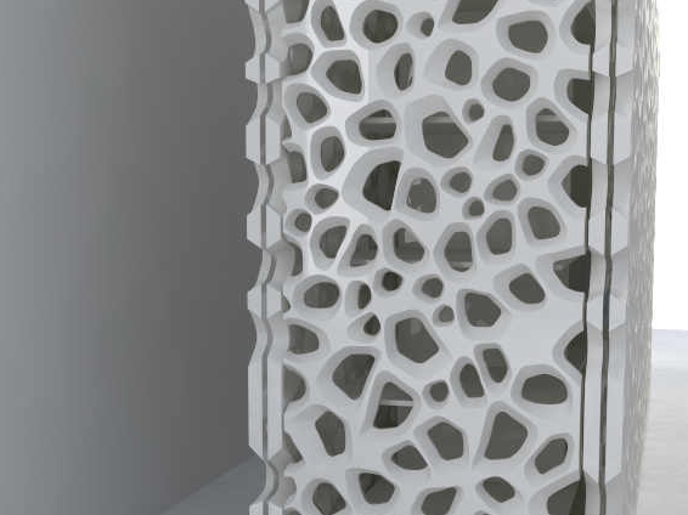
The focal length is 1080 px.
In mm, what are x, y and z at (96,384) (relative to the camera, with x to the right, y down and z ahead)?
(-1073, 553, 4719)

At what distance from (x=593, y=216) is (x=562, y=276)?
99 cm

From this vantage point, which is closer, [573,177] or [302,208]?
[302,208]

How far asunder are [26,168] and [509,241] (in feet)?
6.26

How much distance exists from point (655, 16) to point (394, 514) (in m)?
3.74

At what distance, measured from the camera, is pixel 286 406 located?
3.71 m

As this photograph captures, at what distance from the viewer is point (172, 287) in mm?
5404

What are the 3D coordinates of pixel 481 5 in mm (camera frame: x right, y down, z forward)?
(532, -970, 4172)

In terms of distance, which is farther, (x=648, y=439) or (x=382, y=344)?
(x=648, y=439)

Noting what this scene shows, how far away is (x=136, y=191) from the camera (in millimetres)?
5042

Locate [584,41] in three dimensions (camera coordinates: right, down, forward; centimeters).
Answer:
(115, -103, 517)

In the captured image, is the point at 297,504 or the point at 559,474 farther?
the point at 297,504

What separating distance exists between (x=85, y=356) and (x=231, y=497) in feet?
4.51

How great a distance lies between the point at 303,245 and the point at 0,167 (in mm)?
1246

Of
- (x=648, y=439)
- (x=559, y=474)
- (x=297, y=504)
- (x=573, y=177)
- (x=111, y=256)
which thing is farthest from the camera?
(x=648, y=439)

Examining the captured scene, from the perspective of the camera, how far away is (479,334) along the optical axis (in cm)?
347

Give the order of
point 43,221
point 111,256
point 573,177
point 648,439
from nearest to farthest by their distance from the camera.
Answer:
point 43,221
point 111,256
point 573,177
point 648,439

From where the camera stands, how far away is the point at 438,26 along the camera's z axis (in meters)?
3.43

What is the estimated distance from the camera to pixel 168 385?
17.6 feet

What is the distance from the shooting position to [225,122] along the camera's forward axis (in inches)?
236

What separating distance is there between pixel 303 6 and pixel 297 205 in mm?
732

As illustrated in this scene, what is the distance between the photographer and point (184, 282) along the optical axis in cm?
553

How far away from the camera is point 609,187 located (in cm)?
353
